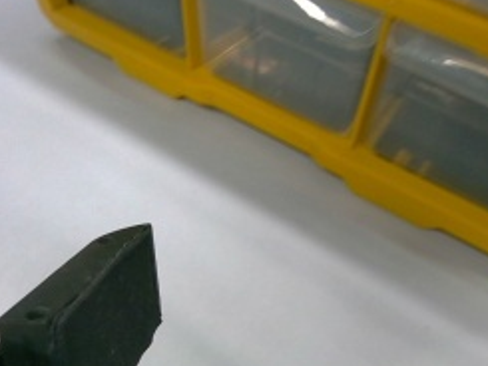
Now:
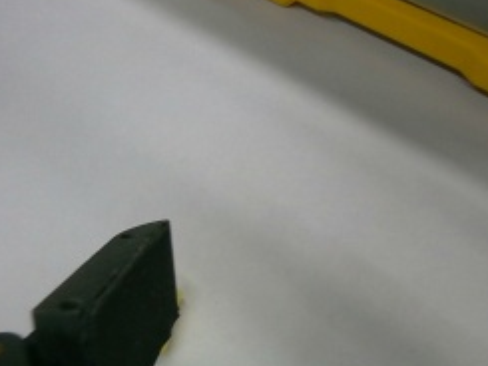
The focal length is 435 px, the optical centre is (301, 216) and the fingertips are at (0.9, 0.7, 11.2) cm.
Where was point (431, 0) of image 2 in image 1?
[285, 103]
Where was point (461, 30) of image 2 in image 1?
[307, 126]
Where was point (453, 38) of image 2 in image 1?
[302, 131]
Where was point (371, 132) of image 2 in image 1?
[239, 204]
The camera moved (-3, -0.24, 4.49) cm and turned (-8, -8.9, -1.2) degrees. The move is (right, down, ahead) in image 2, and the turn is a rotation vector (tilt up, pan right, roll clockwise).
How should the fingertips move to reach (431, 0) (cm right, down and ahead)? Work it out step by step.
In image 1: (285, 103)
Lens distortion: small
Corrected for the turn = (285, 103) rotated by (8, 8.9, 1.2) degrees = (357, 34)
Parallax in x = 357 - 431 = -74 px
Pixels from centre = 357 - 301 = 56 px
Depth = (focal length * move right - pixels from centre * move ahead) / parallax = (435 * (-3) - 56 * 4.49) / (-74) = (-1305 - 251.44) / (-74) = -1556.44 / (-74) = 21.0 cm
Right of the camera = (x - centre x) * depth / focal length = (431 - 301) * 21.0 / 435 = 6.3 cm
Down from the camera = (y - centre y) * depth / focal length = (0 - 216) * 21.0 / 435 = -10.4 cm
Offset = (right, down, depth) - fingertips = (6.3, -10.4, 21.0) - (0.9, 0.7, 11.2) = (5.4, -11.1, 9.8) cm
Between the fingers? no
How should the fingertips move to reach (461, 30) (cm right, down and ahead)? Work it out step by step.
In image 1: (307, 126)
Lens distortion: small
Corrected for the turn = (307, 126) rotated by (8, 8.9, 1.2) degrees = (380, 59)
Parallax in x = 380 - 461 = -81 px
Pixels from centre = 380 - 301 = 79 px
Depth = (focal length * move right - pixels from centre * move ahead) / parallax = (435 * (-3) - 79 * 4.49) / (-81) = (-1305 - 354.71) / (-81) = -1659.71 / (-81) = 20.5 cm
Right of the camera = (x - centre x) * depth / focal length = (461 - 301) * 20.5 / 435 = 7.5 cm
Down from the camera = (y - centre y) * depth / focal length = (30 - 216) * 20.5 / 435 = -8.8 cm
Offset = (right, down, depth) - fingertips = (7.5, -8.8, 20.5) - (0.9, 0.7, 11.2) = (6.6, -9.5, 9.3) cm
Between the fingers? no
